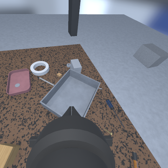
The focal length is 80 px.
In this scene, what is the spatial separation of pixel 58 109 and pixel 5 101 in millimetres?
260

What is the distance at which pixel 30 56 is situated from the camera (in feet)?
1.736

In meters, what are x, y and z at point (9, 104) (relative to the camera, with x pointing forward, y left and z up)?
(0.320, 0.355, -0.098)

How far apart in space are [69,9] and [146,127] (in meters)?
2.942

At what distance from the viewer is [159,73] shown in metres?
1.985

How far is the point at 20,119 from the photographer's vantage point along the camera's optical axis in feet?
0.979

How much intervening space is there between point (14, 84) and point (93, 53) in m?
1.915

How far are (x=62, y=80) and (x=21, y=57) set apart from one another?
1.300 feet

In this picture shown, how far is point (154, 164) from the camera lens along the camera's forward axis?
0.325 m

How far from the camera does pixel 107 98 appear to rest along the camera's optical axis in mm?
449

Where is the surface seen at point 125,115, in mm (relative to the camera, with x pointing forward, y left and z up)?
(413, -194, -154)

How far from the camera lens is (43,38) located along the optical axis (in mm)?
2061

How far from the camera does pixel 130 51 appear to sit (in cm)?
235.2

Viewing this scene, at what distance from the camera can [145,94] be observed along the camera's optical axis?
1539 millimetres

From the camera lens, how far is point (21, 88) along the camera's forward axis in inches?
14.67

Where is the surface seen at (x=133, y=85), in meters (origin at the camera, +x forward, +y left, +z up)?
(1.618, -0.914, -0.024)
